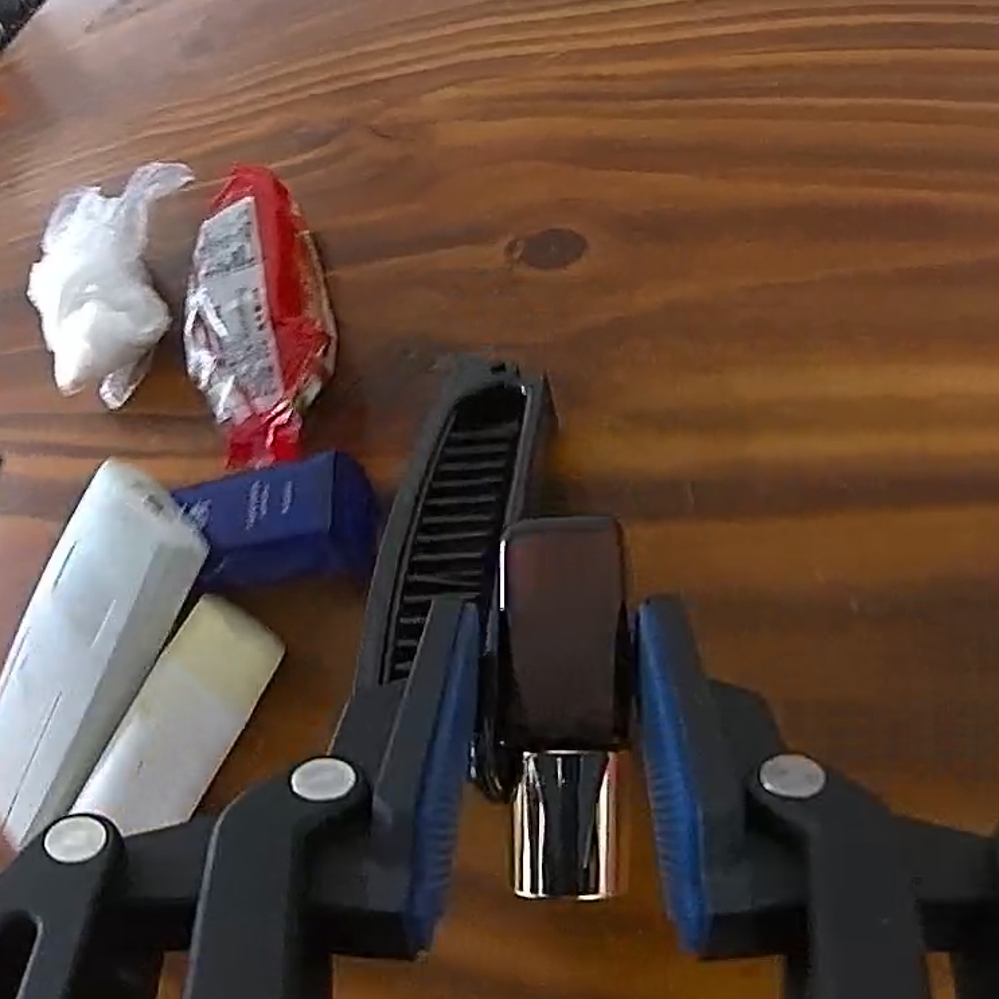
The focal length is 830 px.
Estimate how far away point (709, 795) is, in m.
0.075
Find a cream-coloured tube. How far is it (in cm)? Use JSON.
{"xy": [192, 703], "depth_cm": 15.9}
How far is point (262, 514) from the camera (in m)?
0.177
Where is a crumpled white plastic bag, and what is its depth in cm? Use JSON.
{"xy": [98, 287], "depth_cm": 23.1}
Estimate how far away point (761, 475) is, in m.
0.173
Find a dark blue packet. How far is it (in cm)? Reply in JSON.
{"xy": [287, 515], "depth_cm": 17.5}
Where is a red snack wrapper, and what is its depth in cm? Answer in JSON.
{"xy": [253, 313], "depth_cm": 20.9}
